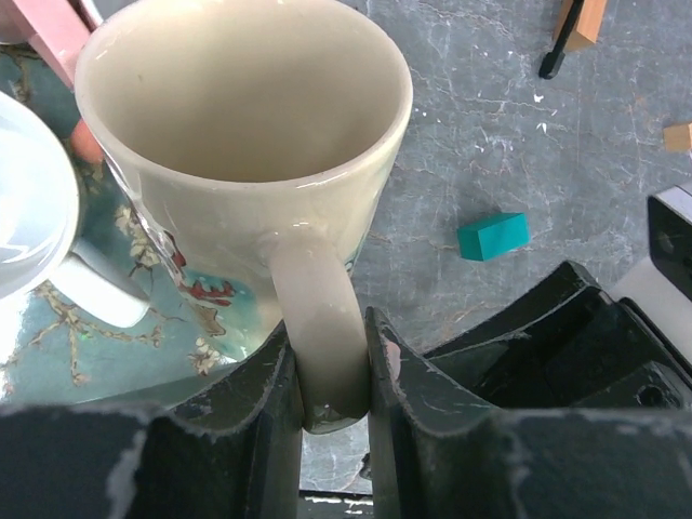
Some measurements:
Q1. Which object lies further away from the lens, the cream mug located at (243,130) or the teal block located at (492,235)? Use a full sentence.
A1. Of the pair the cream mug located at (243,130) and the teal block located at (492,235), the one farther out is the teal block.

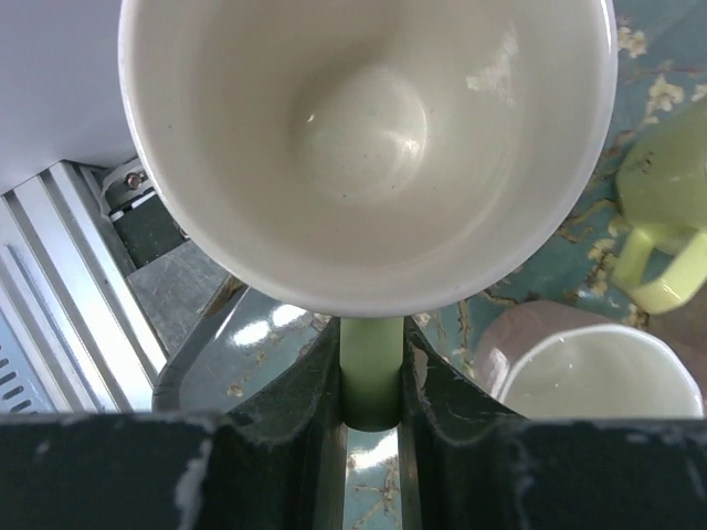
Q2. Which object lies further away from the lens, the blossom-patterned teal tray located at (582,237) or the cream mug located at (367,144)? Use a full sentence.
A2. Of the pair the blossom-patterned teal tray located at (582,237) and the cream mug located at (367,144), the one farther out is the blossom-patterned teal tray.

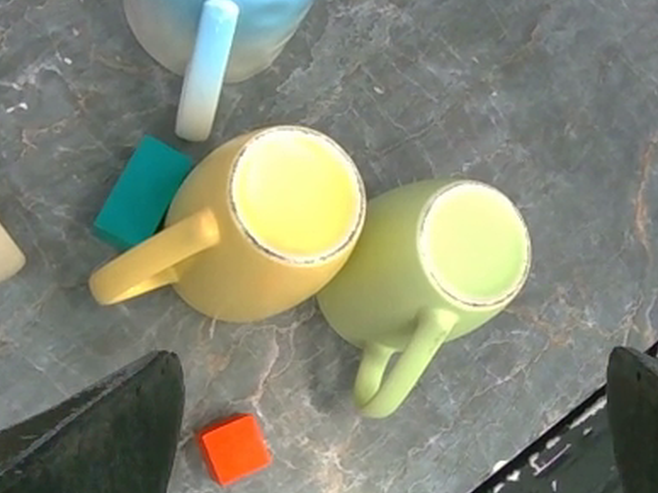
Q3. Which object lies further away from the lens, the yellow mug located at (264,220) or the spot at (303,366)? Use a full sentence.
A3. Of the pair the yellow mug located at (264,220) and the spot at (303,366), the one farther out is the spot at (303,366).

